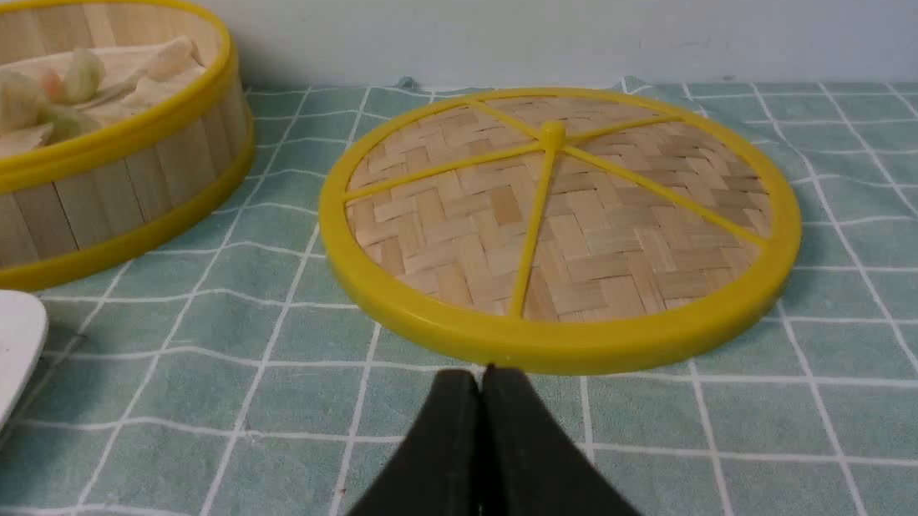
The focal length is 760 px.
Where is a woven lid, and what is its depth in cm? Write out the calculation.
Pixel: (573, 249)
Edges: (321, 232), (800, 232)
Span in pixels = 800 − 321 = 479 px
Physical span ≈ 23.9 cm
Distance = focal length × physical span ÷ span in pixels = 760 × 23.9 ÷ 479 = 37.9 cm
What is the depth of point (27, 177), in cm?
34.8
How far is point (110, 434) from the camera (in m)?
0.305
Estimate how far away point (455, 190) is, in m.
0.410
